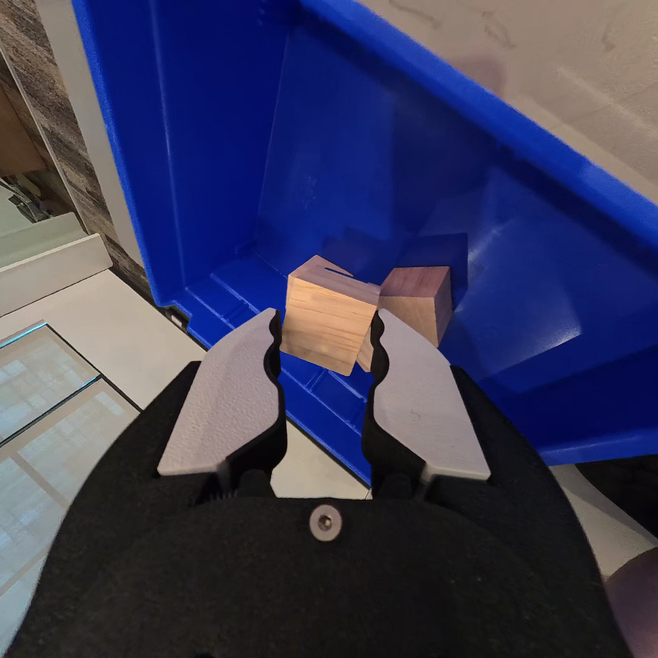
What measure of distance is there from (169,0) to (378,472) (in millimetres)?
186

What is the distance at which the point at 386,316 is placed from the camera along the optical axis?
11.9 centimetres

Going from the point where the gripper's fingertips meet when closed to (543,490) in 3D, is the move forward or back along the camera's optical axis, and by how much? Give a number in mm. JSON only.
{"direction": "back", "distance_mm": 85}

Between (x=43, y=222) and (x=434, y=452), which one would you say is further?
(x=43, y=222)

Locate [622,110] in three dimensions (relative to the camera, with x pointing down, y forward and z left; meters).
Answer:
(-0.086, 0.109, -0.116)

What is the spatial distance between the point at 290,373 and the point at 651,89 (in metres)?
0.237

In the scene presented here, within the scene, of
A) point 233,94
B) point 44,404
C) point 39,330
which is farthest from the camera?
point 39,330

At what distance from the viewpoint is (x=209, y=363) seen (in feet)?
0.298

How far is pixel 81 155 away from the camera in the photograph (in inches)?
72.15

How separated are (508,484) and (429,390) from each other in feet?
0.095

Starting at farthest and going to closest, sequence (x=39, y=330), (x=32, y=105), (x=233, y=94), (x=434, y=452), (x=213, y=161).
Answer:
(x=39, y=330) > (x=32, y=105) > (x=213, y=161) > (x=233, y=94) > (x=434, y=452)

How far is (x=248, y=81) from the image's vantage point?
15.4 centimetres

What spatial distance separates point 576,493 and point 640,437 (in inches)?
6.14

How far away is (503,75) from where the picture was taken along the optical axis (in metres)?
0.120

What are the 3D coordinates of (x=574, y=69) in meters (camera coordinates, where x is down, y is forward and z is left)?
(-0.102, 0.109, -0.097)

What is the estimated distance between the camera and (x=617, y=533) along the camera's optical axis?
0.242 meters

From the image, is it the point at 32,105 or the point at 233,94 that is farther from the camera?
the point at 32,105

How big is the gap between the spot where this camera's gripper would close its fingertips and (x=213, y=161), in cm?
12.4

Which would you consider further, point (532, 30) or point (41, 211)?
point (41, 211)

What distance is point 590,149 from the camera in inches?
4.69

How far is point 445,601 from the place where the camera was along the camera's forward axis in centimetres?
4.1

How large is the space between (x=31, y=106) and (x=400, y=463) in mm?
3036

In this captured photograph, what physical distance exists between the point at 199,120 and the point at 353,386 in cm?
21.0

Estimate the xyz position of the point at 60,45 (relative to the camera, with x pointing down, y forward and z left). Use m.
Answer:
(-0.262, 0.255, 0.248)

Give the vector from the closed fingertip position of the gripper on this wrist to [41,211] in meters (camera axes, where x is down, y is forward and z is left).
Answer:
(-1.130, 2.524, 2.780)

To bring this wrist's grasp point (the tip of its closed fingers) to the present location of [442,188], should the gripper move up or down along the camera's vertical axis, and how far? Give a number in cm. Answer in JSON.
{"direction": "up", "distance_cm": 7.2}

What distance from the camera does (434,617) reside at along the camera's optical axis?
0.130 feet
